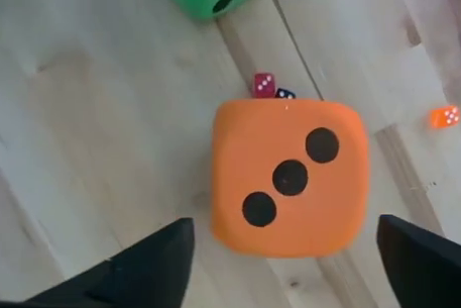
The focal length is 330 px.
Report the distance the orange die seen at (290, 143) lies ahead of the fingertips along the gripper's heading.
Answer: about 5.9 cm
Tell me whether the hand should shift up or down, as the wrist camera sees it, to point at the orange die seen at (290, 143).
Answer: up
